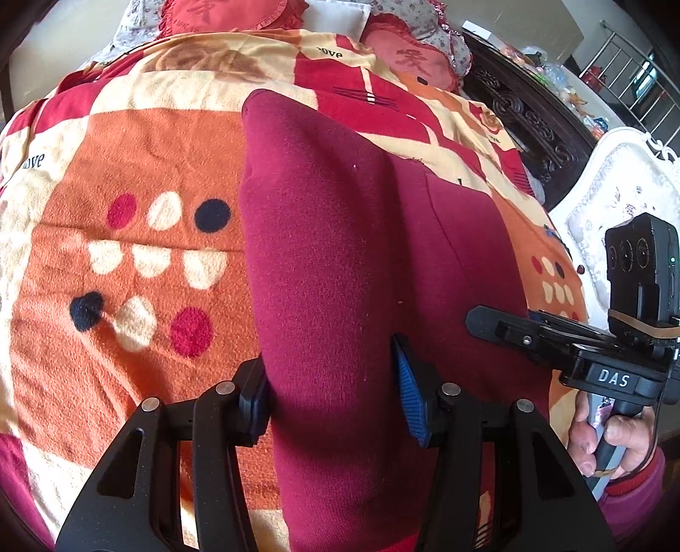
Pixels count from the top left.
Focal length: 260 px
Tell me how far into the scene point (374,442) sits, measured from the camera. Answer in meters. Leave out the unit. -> 0.087
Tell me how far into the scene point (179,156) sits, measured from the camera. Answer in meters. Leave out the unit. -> 0.181
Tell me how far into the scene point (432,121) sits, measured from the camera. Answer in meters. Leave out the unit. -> 0.385
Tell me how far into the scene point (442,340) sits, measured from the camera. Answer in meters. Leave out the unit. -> 0.129
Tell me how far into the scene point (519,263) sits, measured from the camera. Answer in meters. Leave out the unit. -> 0.307
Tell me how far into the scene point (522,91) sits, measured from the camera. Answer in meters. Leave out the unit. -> 0.703
